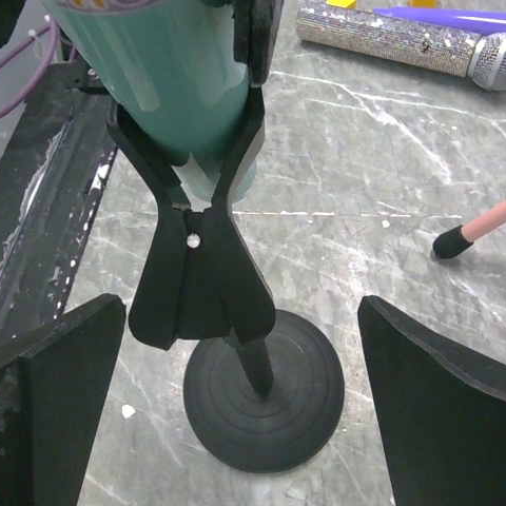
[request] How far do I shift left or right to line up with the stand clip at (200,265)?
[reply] Left by 0.9 cm
